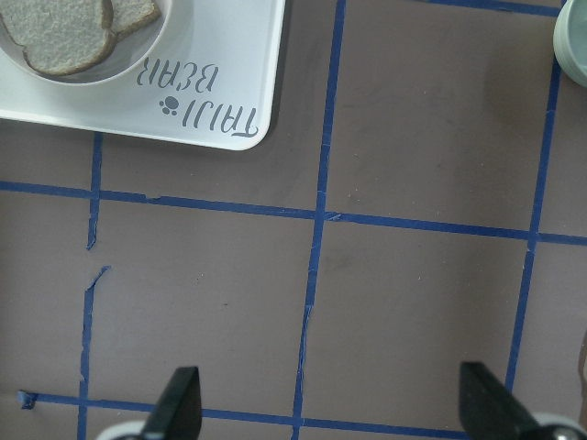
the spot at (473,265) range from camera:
47.4 centimetres
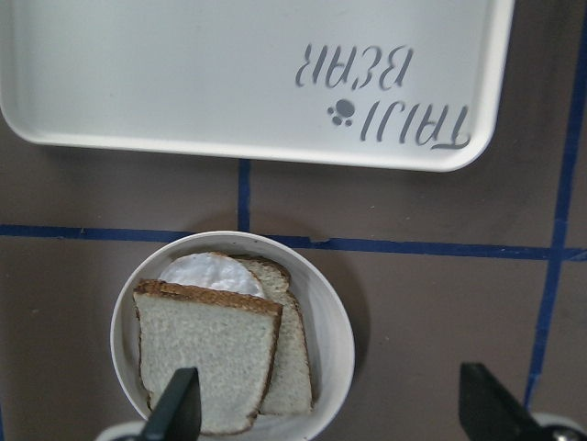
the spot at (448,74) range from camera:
31.1 centimetres
